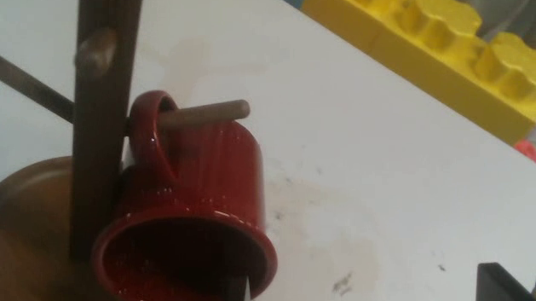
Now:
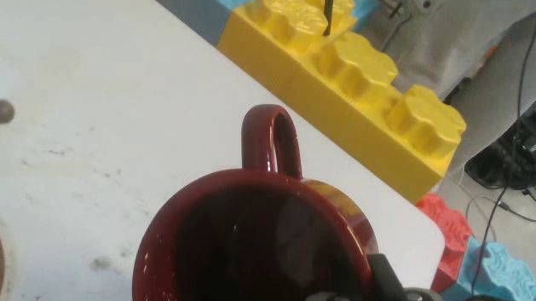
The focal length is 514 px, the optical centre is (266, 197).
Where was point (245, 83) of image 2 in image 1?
[347, 50]
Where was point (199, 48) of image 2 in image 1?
[301, 21]
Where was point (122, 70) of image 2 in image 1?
[241, 52]
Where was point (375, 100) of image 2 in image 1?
[461, 51]
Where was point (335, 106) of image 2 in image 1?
[420, 61]
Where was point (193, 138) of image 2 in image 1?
[313, 108]
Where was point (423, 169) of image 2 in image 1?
[515, 116]
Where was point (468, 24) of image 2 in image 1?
out of view
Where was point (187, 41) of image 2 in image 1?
[290, 16]
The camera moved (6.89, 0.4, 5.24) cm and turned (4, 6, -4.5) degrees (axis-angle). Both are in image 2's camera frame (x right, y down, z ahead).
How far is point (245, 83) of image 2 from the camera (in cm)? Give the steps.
In image 1: (347, 50)
Lens distortion: small
With the camera's turn undone = (347, 50) rotated by (-4, -6, 4.5) degrees = (301, 94)
Disparity in x = 301 − 245 = 56 px
Pixels from centre = 301 − 266 = 35 px
Depth = (focal length × move right − pixels from centre × move ahead) ÷ disparity = (514 × 6.89 − 35 × 5.24) ÷ 56 = (3541.46 − 183.4) ÷ 56 = 3358.06 ÷ 56 = 60.0 cm
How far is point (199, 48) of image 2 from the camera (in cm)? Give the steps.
In image 1: (301, 21)
Lens distortion: small
With the camera's turn undone = (301, 21) rotated by (-4, -6, 4.5) degrees = (259, 62)
Disparity in x = 259 − 199 = 60 px
Pixels from centre = 259 − 266 = -7 px
Depth = (focal length × move right − pixels from centre × move ahead) ÷ disparity = (514 × 6.89 − (-7) × 5.24) ÷ 60 = (3541.46 − (-36.68)) ÷ 60 = 3578.14 ÷ 60 = 59.6 cm
